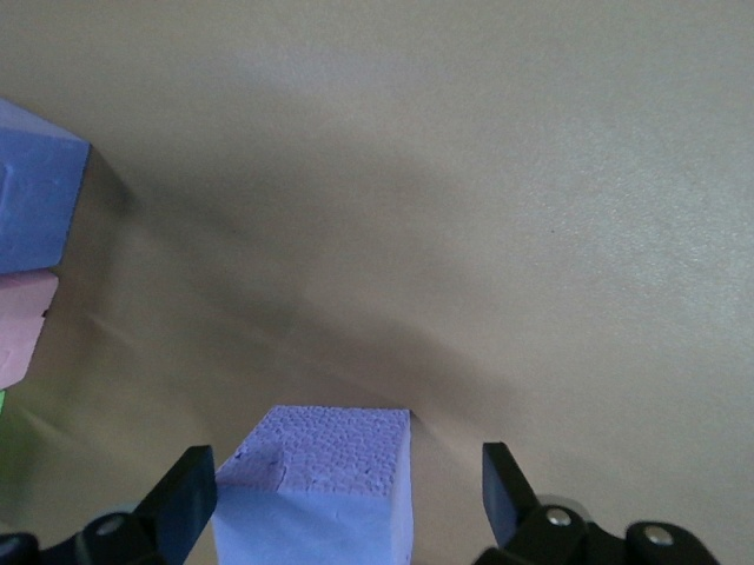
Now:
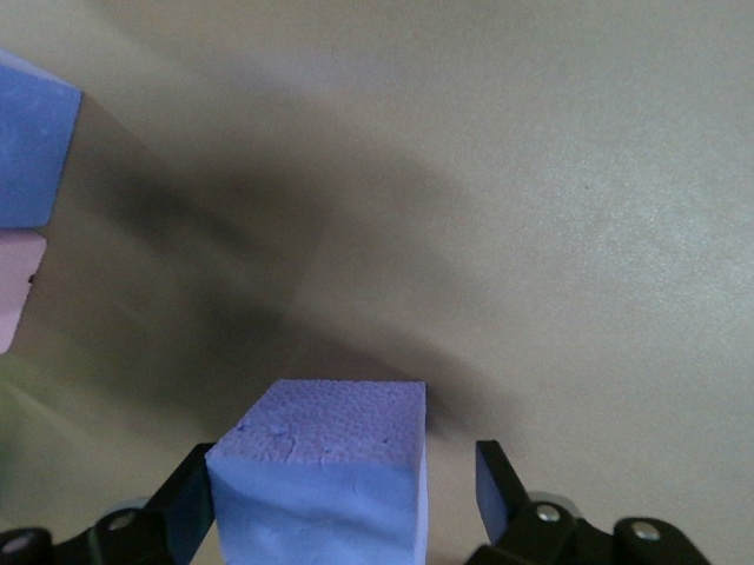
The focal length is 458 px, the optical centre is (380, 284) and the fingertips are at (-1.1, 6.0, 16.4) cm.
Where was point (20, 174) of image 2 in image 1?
[35, 223]
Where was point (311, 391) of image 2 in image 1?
[304, 418]
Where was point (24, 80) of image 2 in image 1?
[38, 141]
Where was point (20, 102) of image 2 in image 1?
[35, 161]
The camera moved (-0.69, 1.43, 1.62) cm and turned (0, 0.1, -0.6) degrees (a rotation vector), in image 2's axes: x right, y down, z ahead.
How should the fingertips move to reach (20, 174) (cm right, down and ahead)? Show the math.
Same point in image 1: (35, 223)
Lens distortion: small
Corrected for the turn = (35, 223) rotated by (0, -0.1, 0.6) degrees = (34, 219)
Disparity in y = 219 - 174 = 45 px
Pixels from centre = 219 - 284 = -65 px
Depth = (focal length × move down - pixels from centre × move ahead) / disparity = (458 × 1.43 - (-65) × 1.62) / 45 = (654.94 - (-105.3)) / 45 = 760.24 / 45 = 16.9 cm
Right of the camera ≈ -13.5 cm
Down from the camera ≈ -4.1 cm
Offset = (right, down, depth) - fingertips = (-13.5, -4.1, 16.9) - (-1.1, 6.0, 16.4) = (-12.4, -10.1, 0.5) cm
Between the fingers? no
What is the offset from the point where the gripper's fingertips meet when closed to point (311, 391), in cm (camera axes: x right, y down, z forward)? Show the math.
Same point in image 1: (304, 418)
Lens distortion: small
Corrected for the turn = (304, 418) rotated by (0, -0.1, 0.6) degrees = (302, 417)
Disparity in y = 417 - 391 = 26 px
Pixels from centre = 417 - 284 = 133 px
Depth = (focal length × move down - pixels from centre × move ahead) / disparity = (458 × 1.43 - 133 × 1.62) / 26 = (654.94 - 215.46) / 26 = 439.48 / 26 = 16.9 cm
Right of the camera = (x - centre x) × depth / focal length = (311 - 380) × 16.9 / 458 = -2.5 cm
Down from the camera = (y - centre y) × depth / focal length = (391 - 284) × 16.9 / 458 = 3.9 cm
Offset = (right, down, depth) - fingertips = (-2.5, 3.9, 16.9) - (-1.1, 6.0, 16.4) = (-1.4, -2.1, 0.5) cm
Between the fingers? no
